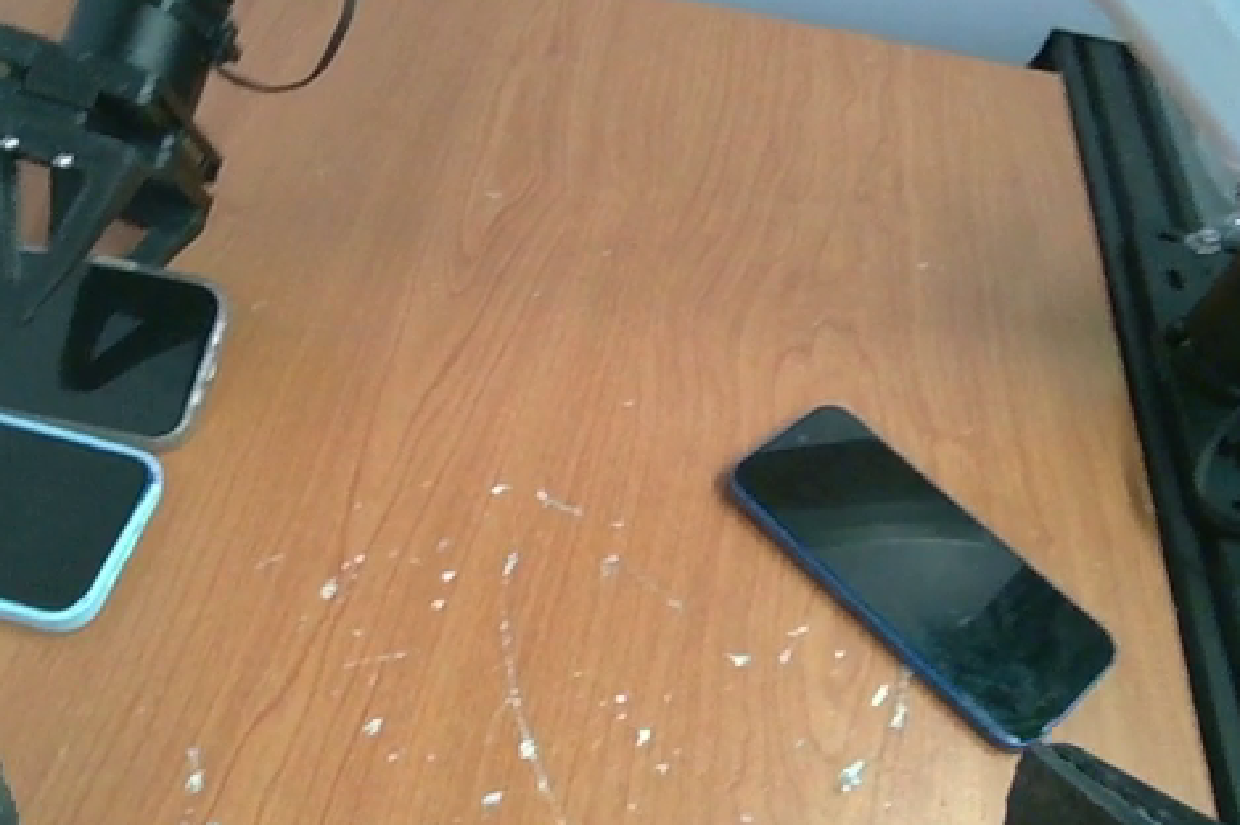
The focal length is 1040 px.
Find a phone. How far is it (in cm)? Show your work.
Pixel: (921, 575)
Edges: (774, 439), (1071, 706)
Size in the image = √((1071 - 774)² + (706 - 439)²) = 399 px
True size ≈ 14.6 cm
Distance = focal length × true size / size in the image = 1040 × 14.6 / 399 = 38.1 cm
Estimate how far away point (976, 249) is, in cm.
53.9
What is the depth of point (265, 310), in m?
0.468
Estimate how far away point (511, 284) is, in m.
0.492
